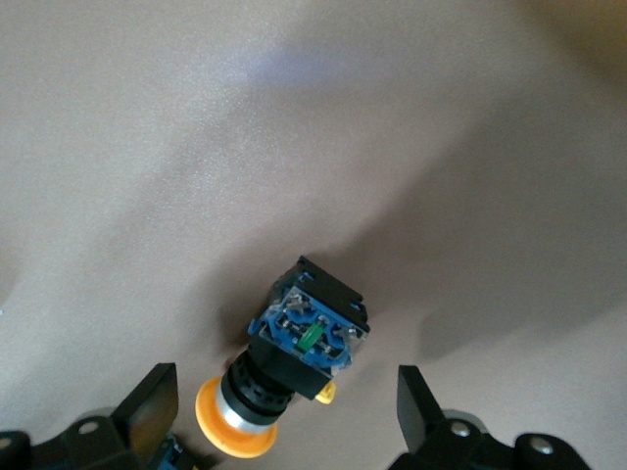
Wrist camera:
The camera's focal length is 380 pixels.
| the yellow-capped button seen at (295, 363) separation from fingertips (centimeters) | 3.2 |
